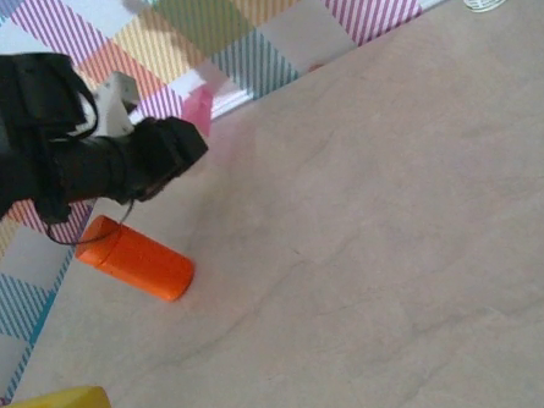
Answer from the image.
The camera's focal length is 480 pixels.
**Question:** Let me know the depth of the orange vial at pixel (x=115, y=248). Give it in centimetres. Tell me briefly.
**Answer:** The orange vial at pixel (x=115, y=248) sits 46.6 centimetres from the camera.

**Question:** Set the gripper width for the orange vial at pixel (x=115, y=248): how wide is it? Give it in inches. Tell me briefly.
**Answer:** The orange vial at pixel (x=115, y=248) is roughly 1.9 inches across.

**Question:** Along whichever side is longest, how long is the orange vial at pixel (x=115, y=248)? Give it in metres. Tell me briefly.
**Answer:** Judging from the image, the orange vial at pixel (x=115, y=248) is about 0.117 metres long.

